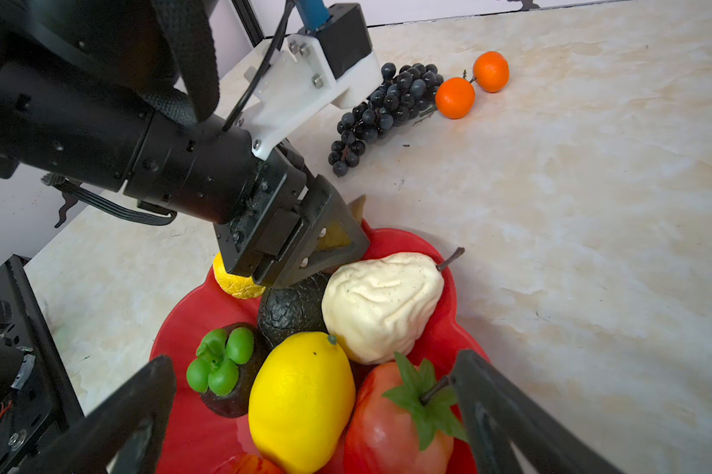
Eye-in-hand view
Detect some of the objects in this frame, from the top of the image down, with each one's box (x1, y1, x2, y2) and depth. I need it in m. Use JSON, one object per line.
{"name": "small orange fruit", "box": [473, 51, 510, 93], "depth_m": 0.334}
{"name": "black grape bunch", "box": [329, 62, 444, 177], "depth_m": 0.356}
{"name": "small orange fruit", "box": [435, 77, 475, 119], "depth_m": 0.332}
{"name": "red plate", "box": [150, 221, 487, 474], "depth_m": 0.222}
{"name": "dark green avocado", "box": [257, 272, 330, 348], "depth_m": 0.222}
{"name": "dark green avocado", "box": [200, 322, 271, 418], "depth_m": 0.209}
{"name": "yellow fruit", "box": [248, 332, 356, 474], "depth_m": 0.167}
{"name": "red tomato", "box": [344, 362, 454, 474], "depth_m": 0.149}

